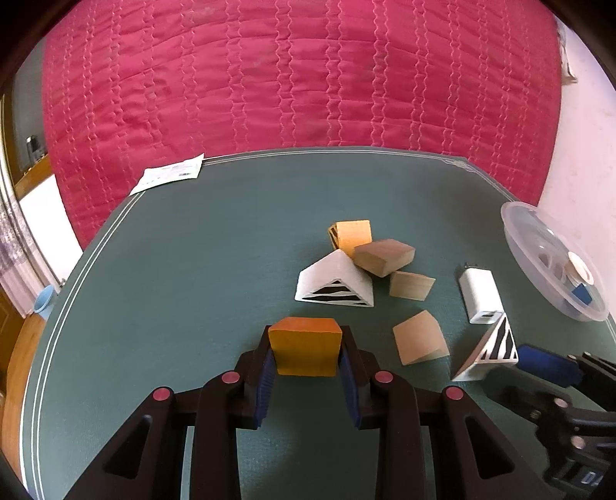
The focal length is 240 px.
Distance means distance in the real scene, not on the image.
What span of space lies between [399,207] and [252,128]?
1.160 ft

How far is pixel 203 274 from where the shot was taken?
0.650 ft

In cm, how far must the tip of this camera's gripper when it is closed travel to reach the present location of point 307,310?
4.1

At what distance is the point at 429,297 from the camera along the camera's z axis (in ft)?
0.584

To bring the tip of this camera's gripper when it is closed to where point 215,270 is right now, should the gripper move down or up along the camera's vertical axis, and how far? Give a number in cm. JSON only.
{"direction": "up", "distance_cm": 3.4}

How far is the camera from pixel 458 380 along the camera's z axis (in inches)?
4.84

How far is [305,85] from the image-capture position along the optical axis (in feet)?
1.239

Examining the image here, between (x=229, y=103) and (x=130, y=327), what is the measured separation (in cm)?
45.6

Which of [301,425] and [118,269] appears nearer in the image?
[301,425]

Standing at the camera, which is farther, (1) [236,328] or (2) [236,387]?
(1) [236,328]

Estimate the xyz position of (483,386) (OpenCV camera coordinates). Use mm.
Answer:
(122, 82, 117)

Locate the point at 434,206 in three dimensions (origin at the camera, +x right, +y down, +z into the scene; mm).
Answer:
(172, -87, 285)

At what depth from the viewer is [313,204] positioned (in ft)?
0.918

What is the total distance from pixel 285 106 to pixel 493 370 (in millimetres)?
528

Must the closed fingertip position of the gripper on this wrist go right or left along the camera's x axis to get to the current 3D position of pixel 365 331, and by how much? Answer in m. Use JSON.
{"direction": "right", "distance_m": 0.039}

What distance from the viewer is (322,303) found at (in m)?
0.175

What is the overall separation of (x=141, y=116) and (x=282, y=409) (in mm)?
610

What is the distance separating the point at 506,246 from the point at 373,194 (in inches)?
7.80

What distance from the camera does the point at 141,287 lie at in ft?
0.610

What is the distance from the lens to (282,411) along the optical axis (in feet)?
0.390

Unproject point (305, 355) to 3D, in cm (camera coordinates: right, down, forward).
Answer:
(-0.2, 3.8, 10.0)

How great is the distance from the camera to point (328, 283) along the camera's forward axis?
0.526 feet

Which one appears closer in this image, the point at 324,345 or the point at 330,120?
the point at 324,345

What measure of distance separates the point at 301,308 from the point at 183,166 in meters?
0.405

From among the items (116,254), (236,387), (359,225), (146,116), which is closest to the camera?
(236,387)

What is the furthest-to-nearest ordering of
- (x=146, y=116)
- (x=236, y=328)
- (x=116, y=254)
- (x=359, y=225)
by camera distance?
(x=146, y=116), (x=116, y=254), (x=359, y=225), (x=236, y=328)

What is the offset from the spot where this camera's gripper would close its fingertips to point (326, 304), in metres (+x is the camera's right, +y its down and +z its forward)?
(0.013, -0.009, 0.044)
